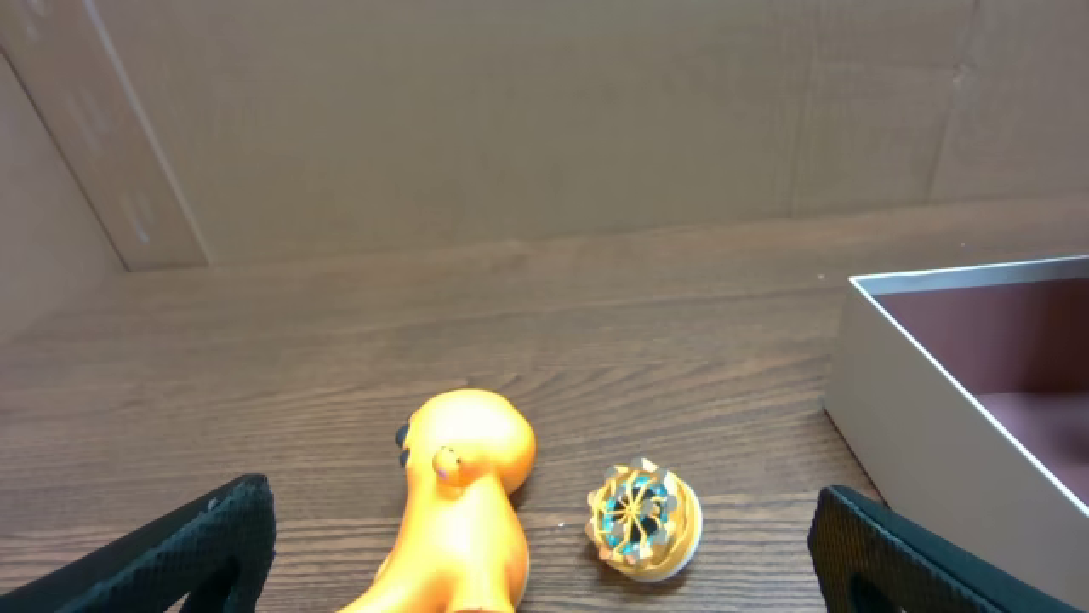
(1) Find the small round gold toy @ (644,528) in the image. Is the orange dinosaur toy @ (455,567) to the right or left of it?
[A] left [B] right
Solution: A
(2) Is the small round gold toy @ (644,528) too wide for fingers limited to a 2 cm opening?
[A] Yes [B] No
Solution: A
